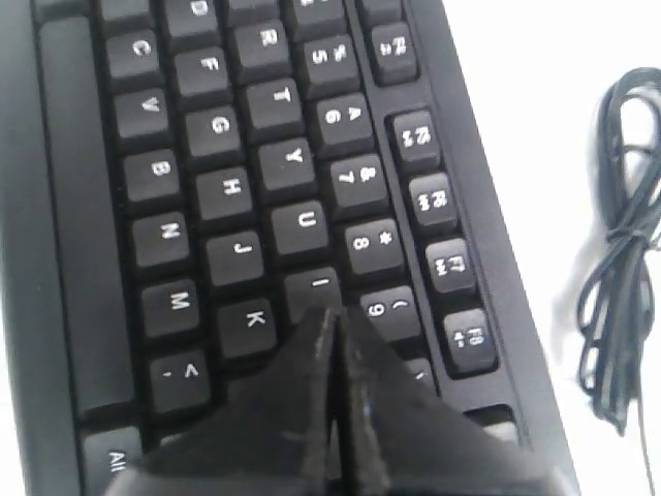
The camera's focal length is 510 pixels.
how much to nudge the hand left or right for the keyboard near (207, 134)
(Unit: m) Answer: left: 0.036 meters
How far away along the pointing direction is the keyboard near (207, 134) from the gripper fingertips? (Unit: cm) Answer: roughly 4.6 centimeters
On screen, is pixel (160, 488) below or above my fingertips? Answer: below
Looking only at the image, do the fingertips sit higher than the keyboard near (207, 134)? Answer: no
